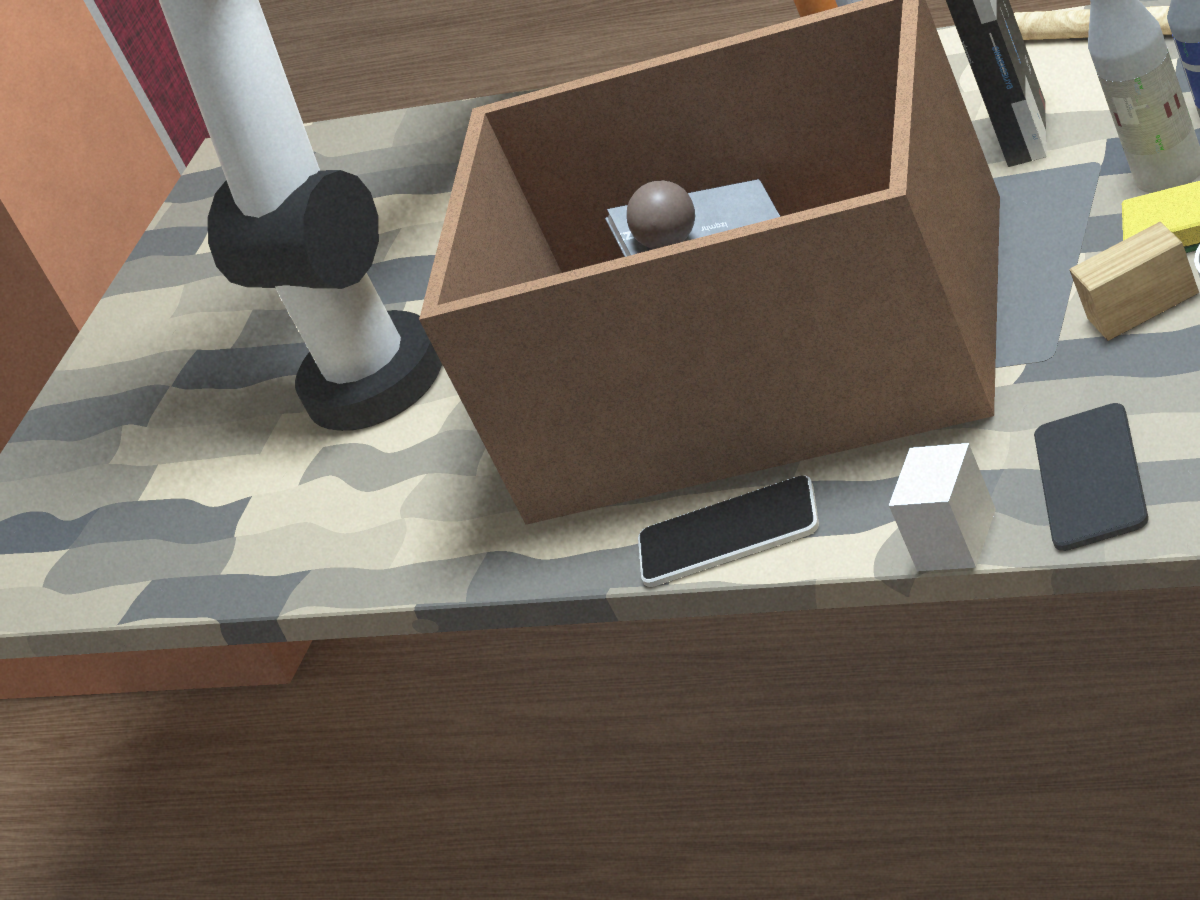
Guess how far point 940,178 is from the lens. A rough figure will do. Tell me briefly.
Roughly 2.6 m.
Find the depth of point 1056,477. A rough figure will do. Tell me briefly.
About 2.4 m from the camera.
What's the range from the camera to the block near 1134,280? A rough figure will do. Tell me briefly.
2.5 m or so.
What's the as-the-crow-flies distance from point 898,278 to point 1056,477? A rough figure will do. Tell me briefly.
Estimated: 0.2 m.
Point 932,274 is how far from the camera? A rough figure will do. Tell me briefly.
It's about 2.5 m away.
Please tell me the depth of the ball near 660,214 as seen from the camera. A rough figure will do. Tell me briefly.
Its depth is about 2.6 m.
